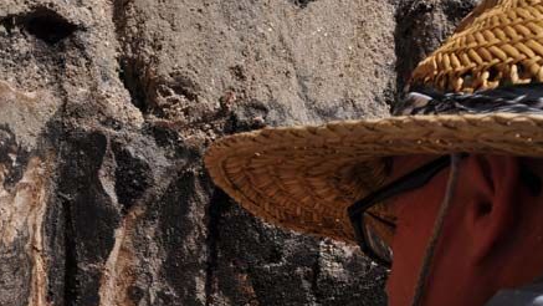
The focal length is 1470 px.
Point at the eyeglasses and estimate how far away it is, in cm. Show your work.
Location: (380, 223)
Edge pixels: (360, 249), (449, 154)
Apparent span = sqrt((449 - 360)^2 + (249 - 154)^2) = 130 px
Physical span ≈ 8.6 cm
Depth = focal length * physical span / apparent span = 1470 * 8.6 / 130 = 97.2 cm
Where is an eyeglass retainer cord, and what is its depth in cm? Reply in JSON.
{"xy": [429, 256], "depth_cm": 86.1}
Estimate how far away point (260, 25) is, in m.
1.19
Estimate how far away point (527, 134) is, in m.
0.78
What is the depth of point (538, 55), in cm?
81.9
